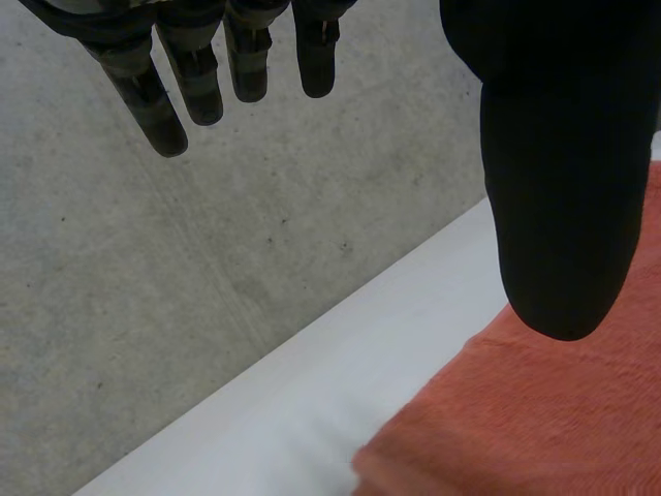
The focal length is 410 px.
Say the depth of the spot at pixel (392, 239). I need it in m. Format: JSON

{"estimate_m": 0.755}

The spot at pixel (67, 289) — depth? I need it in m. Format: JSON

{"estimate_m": 0.537}

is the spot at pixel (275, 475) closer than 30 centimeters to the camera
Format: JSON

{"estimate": false}

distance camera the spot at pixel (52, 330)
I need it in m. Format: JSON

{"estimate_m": 0.526}

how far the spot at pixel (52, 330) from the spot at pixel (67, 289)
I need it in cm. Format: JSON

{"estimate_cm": 5.5}

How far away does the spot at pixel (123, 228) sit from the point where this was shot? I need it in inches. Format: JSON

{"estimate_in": 22.5}

